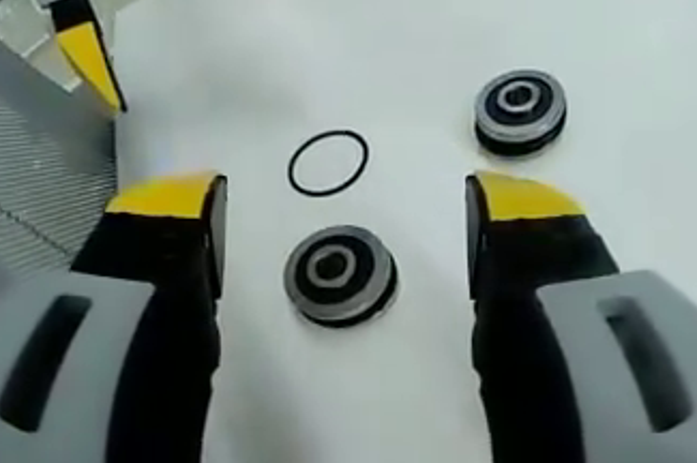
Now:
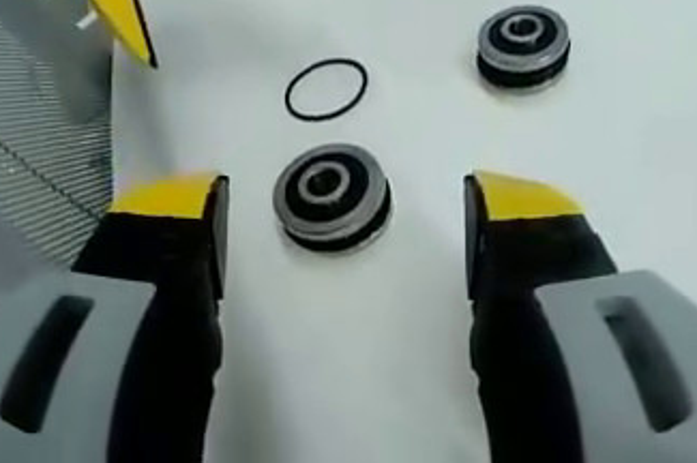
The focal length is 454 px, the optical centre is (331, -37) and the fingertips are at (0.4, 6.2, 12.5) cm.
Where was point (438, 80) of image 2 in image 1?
[436, 146]
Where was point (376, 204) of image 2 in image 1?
[383, 283]
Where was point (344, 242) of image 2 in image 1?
[354, 319]
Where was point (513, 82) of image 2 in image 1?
[511, 150]
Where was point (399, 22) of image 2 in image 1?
[394, 86]
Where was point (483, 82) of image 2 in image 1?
[482, 151]
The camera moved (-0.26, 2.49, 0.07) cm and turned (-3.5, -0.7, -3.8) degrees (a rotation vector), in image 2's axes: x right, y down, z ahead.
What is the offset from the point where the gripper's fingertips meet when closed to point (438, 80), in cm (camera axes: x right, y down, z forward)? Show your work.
Match in image 1: (436, 146)
Lens distortion: too large to triangulate
Estimated depth ≈ 20.3 cm
Right of the camera ≈ 5.0 cm
Down from the camera ≈ 5.5 cm
From the fingertips = (right, down, depth) - fingertips = (5.0, 5.5, 20.3) - (0.4, 6.2, 12.5) = (4.6, -0.7, 7.8) cm
Between the fingers? no
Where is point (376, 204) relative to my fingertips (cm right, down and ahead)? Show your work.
Match in image 1: (383, 283)
Lens distortion: too large to triangulate
Estimated depth ≈ 13.7 cm
Right of the camera ≈ 1.5 cm
Down from the camera ≈ 8.1 cm
From the fingertips = (right, down, depth) - fingertips = (1.5, 8.1, 13.7) - (0.4, 6.2, 12.5) = (1.1, 1.9, 1.2) cm
Between the fingers? no
